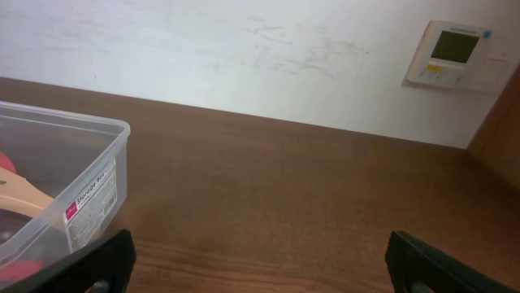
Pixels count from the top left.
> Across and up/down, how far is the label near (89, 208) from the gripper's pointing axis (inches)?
left by 6.0 and down by 3.1
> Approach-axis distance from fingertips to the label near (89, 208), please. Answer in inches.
4.7
